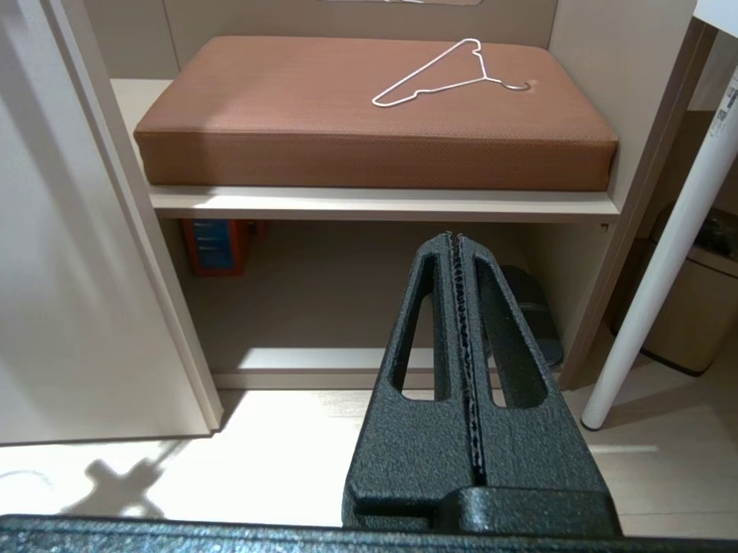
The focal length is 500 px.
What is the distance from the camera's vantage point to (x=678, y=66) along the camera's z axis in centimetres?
55.7

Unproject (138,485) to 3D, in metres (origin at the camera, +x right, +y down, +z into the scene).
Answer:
(-0.377, 0.344, 0.836)

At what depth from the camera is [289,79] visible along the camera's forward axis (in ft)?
2.691

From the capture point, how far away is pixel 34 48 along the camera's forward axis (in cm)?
49.2

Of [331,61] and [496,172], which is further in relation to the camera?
[331,61]

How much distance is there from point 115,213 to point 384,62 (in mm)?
526

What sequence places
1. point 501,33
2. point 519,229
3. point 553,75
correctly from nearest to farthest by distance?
1. point 553,75
2. point 501,33
3. point 519,229

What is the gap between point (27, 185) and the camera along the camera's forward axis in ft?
1.914

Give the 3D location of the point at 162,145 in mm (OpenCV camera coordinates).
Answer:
(-285, -182, 710)

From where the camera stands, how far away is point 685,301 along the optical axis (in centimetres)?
88.7

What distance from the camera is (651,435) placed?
2.824ft

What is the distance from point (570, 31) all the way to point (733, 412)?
778 mm

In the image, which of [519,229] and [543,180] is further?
[519,229]

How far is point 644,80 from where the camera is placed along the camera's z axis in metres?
0.619

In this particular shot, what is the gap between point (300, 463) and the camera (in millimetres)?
859

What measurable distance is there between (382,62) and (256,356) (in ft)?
1.946

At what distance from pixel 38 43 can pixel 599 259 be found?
749 millimetres

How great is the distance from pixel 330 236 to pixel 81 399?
2.040 feet

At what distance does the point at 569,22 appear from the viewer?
880 mm

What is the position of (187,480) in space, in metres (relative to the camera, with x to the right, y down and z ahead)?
(-0.299, 0.340, 0.841)

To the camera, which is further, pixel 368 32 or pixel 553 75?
pixel 368 32

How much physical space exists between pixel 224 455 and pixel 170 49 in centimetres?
82.6

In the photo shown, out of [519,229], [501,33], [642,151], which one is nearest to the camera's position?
[642,151]
